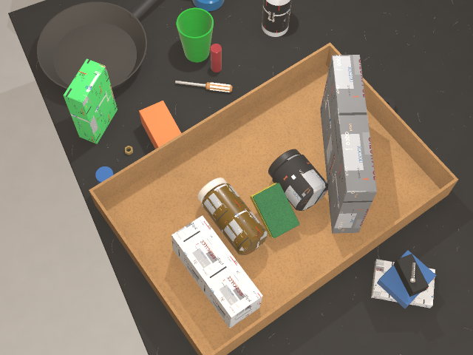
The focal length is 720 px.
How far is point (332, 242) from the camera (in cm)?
143.1
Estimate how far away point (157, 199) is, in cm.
146.8
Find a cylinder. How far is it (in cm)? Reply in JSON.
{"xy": [216, 58], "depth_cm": 155.4}
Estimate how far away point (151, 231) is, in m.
1.438
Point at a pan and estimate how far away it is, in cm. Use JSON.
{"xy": [93, 41], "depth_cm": 163.3}
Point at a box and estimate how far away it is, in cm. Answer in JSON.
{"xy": [406, 275], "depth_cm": 132.8}
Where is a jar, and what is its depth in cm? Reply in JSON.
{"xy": [298, 180], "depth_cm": 140.1}
